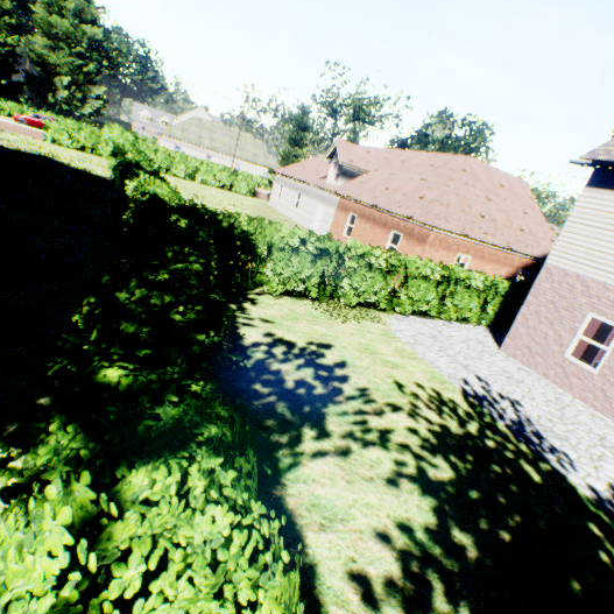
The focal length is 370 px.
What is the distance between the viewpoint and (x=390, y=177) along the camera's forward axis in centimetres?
2506

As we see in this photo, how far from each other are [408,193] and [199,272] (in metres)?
19.0

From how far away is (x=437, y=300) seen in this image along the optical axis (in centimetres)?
1505

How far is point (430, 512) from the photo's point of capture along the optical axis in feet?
17.6

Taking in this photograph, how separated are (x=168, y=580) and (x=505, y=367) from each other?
42.8 ft

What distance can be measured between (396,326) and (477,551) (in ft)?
28.3

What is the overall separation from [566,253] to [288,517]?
12673 millimetres

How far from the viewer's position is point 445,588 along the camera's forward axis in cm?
432

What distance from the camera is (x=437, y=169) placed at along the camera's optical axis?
2332 cm

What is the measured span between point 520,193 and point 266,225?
20434mm

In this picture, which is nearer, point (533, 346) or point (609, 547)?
point (609, 547)

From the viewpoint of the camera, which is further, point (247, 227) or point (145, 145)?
point (145, 145)

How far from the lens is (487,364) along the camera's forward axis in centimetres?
1227

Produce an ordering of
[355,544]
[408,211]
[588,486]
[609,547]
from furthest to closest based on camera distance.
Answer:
[408,211], [588,486], [609,547], [355,544]

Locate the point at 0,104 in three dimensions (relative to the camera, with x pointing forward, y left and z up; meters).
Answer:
(43.51, 35.75, 23.64)

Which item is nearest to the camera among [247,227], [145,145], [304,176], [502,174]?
[247,227]

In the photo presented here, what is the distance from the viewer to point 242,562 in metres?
1.79

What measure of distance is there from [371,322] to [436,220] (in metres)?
8.12

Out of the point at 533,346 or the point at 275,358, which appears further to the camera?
the point at 533,346

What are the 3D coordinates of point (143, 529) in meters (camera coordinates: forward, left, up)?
(1.79, 0.79, -1.08)

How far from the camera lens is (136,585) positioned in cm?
157

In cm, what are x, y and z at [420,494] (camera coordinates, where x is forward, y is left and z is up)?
(565, -171, -285)

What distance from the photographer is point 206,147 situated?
202ft
